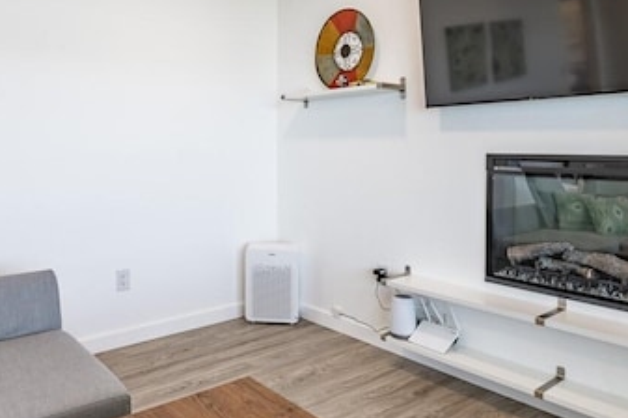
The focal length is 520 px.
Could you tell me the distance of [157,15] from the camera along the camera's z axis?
2.96 m

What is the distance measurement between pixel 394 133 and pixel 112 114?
1.60 meters

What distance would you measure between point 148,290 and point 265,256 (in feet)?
2.51

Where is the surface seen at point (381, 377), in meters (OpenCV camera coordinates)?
(0.32, 0.83, 2.78)

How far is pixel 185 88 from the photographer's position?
3.14m

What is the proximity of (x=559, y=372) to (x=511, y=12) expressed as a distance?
5.10 ft

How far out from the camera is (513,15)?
2303 millimetres

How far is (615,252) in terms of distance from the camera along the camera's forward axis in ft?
7.34

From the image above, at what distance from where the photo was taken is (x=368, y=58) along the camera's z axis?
3.01 meters

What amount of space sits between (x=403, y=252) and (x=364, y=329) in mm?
561

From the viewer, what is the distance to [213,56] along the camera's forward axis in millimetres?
3254

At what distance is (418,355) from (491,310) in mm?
688

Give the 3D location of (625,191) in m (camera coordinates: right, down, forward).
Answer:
(1.19, -0.08, 2.18)

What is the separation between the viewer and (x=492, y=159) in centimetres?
255

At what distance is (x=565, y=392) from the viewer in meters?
2.32

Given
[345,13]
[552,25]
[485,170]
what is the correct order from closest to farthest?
[552,25] < [485,170] < [345,13]

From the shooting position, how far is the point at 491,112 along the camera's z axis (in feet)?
8.37

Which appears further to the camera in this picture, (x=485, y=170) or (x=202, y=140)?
(x=202, y=140)

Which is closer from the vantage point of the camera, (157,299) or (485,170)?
(485,170)

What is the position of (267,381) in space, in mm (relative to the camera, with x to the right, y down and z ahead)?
(-246, 839, 2671)

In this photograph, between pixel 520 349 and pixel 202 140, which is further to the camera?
pixel 202 140

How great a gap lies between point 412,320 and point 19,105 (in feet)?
7.51

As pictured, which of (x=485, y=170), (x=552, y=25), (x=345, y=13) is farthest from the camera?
(x=345, y=13)
